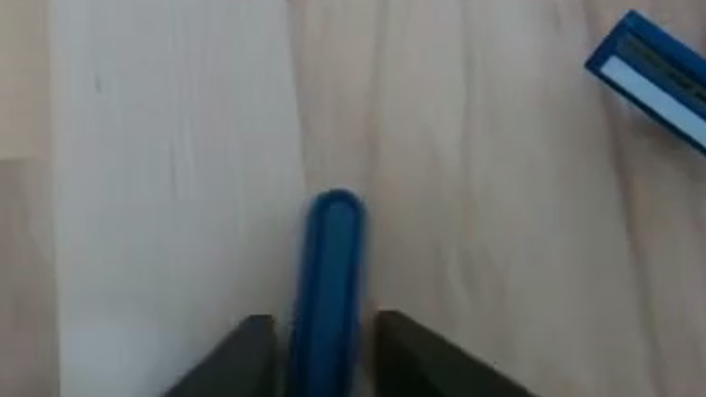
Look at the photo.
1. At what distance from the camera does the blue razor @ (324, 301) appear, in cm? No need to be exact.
Its depth is about 10 cm.
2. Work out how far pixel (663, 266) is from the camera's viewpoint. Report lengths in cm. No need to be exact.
I'd estimate 11 cm.
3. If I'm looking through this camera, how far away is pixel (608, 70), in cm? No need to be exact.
It's about 11 cm away.
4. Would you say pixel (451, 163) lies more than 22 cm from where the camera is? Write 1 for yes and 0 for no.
0
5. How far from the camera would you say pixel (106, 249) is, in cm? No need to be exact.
Roughly 11 cm from the viewpoint.
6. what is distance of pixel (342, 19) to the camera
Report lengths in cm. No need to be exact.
About 12 cm.
